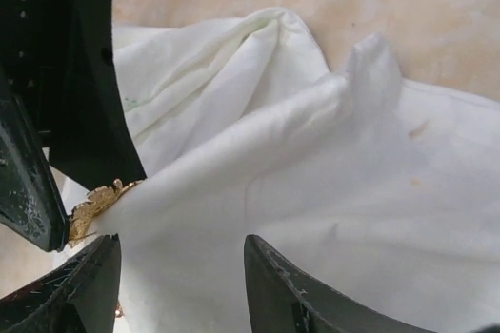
> If the gold brooch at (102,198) gets towed away from the middle of the image, which side goes first, right or left?
Left
> Would turning the camera to the right make the gold brooch drift toward the edge of the frame?
Yes
